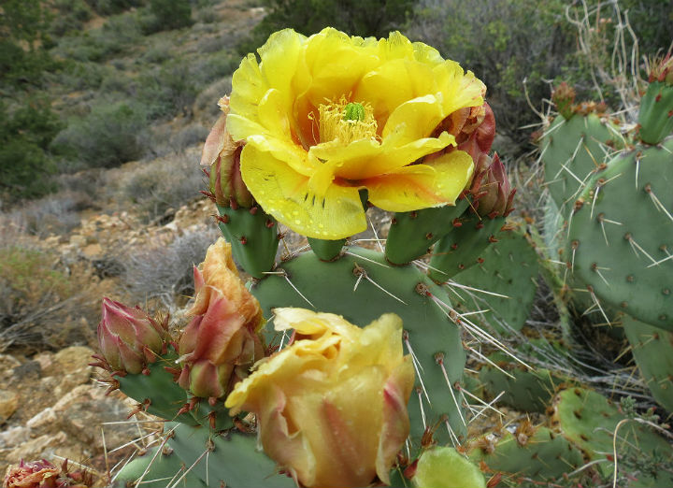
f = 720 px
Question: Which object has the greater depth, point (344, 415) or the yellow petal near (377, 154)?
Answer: the yellow petal near (377, 154)

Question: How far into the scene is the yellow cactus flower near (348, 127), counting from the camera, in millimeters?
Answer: approximately 237 mm

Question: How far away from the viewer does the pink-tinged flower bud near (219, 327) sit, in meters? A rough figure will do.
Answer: approximately 0.21 m

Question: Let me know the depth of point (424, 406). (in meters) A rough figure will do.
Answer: approximately 0.29 m

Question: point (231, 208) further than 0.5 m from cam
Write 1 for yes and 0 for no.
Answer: 0

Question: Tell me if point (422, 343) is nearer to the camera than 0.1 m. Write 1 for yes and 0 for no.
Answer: 0

